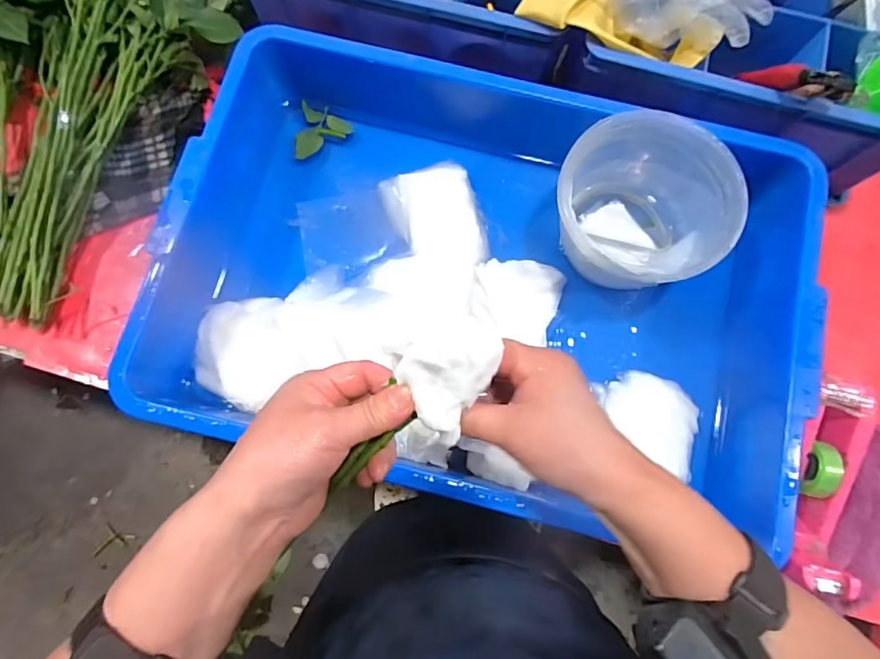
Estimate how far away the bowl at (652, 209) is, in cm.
49.7
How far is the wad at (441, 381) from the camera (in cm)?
28.2
